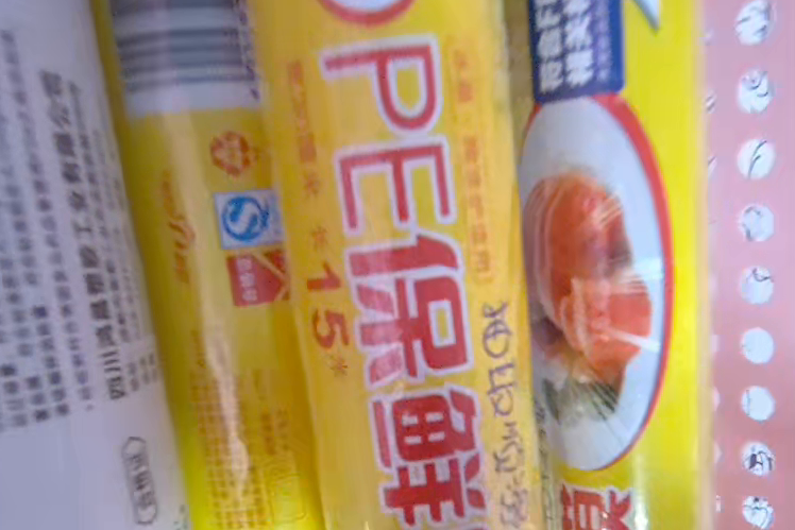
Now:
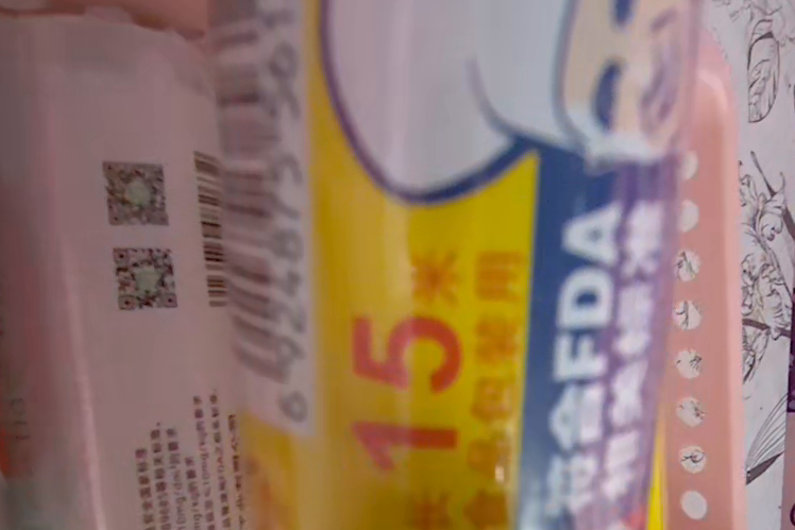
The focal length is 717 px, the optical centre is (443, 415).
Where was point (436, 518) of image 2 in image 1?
moved
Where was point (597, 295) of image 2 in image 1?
moved
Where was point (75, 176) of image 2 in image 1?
out of view
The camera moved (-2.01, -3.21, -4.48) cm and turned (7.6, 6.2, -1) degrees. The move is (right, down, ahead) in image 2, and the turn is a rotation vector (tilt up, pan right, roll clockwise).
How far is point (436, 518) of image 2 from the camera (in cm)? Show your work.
In image 1: it moved, so can't triangulate
Depth by eye ≈ 5.7 cm
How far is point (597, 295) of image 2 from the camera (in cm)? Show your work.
In image 1: it moved, so can't triangulate
Depth by eye ≈ 5.6 cm
